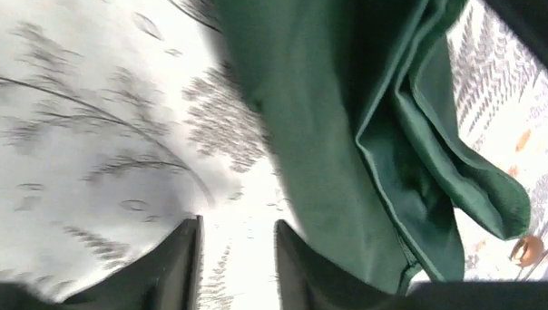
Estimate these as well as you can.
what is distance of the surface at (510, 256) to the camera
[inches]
around 18.2 inches
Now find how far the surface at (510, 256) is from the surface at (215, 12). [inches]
around 18.6 inches
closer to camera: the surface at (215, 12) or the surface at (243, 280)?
the surface at (215, 12)
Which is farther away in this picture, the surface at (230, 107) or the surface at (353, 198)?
the surface at (353, 198)
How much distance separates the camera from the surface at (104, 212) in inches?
around 5.0 inches
